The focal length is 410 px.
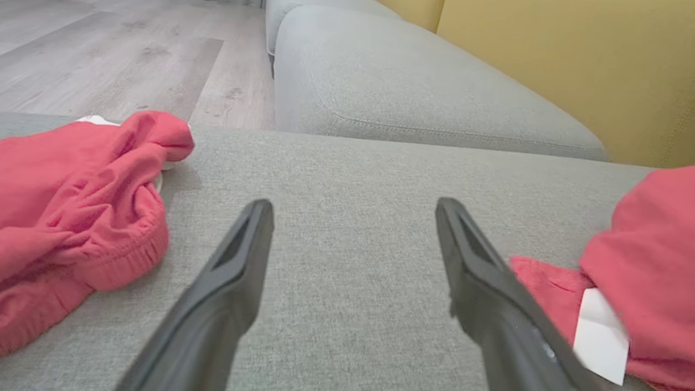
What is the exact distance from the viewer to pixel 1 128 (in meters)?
0.325

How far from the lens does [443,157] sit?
16.47 inches

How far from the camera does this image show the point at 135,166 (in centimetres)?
23.3

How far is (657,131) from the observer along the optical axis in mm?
694

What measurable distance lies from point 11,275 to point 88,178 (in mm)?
73

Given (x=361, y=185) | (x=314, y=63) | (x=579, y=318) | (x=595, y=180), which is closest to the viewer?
(x=579, y=318)

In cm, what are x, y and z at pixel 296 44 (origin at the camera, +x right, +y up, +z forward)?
(-12.9, 38.0, 101.6)

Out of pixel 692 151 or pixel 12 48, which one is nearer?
pixel 692 151

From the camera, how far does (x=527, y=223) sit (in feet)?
1.030

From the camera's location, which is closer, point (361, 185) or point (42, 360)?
point (42, 360)

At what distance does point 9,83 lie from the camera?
4.077 feet

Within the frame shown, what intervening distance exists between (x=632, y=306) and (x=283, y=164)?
0.253 metres

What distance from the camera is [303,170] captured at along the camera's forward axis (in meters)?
0.334

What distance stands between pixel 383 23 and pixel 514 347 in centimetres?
136.9

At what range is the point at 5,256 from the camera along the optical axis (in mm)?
156

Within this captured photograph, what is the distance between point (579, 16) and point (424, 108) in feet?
1.712

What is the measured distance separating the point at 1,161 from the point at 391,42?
87.3cm

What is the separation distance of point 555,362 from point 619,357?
181 millimetres

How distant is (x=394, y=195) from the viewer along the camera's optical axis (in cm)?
31.8

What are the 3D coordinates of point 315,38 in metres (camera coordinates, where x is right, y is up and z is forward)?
(-0.076, 0.370, 0.952)

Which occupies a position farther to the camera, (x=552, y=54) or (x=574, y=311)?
(x=552, y=54)

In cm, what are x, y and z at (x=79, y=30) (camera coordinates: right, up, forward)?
(-124.6, 76.9, 185.6)

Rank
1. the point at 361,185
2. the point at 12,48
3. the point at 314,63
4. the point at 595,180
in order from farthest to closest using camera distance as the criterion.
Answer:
the point at 12,48, the point at 314,63, the point at 595,180, the point at 361,185
